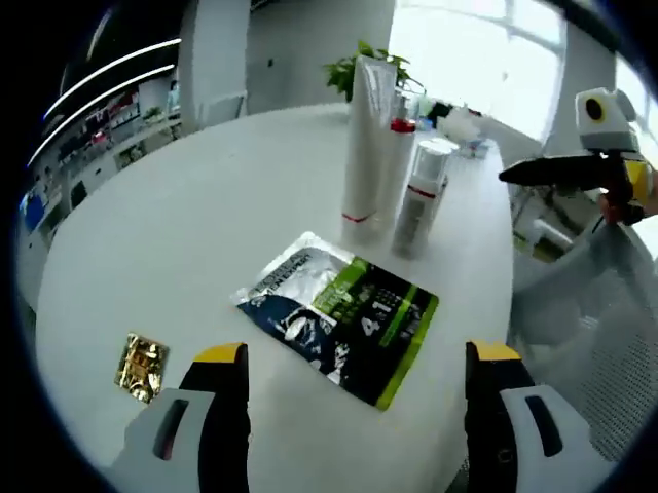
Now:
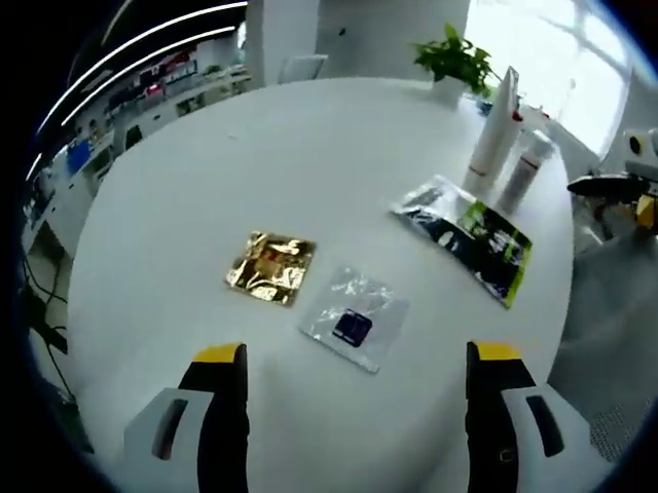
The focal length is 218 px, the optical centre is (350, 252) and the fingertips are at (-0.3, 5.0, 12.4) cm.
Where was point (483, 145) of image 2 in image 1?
[350, 182]
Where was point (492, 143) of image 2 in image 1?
[361, 174]
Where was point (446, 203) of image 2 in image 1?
[306, 276]
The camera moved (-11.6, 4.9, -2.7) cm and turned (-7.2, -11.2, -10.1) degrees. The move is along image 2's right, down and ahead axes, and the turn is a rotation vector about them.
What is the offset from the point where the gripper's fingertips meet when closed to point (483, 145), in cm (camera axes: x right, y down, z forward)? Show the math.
Match in image 1: (350, 182)
Lens distortion: too large to triangulate
Estimated depth ≈ 21.0 cm
Right of the camera ≈ 16.6 cm
Down from the camera ≈ -13.3 cm
Offset = (right, down, depth) − fingertips = (16.6, -13.3, 21.0) − (-0.3, 5.0, 12.4) = (16.9, -18.3, 8.6) cm
Between the fingers? no
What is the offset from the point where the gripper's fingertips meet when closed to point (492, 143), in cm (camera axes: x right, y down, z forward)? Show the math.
Match in image 1: (361, 174)
Lens distortion: too large to triangulate
Estimated depth ≈ 20.1 cm
Right of the camera ≈ 17.6 cm
Down from the camera ≈ -13.5 cm
Offset = (right, down, depth) − fingertips = (17.6, -13.5, 20.1) − (-0.3, 5.0, 12.4) = (17.9, -18.5, 7.7) cm
Between the fingers? no
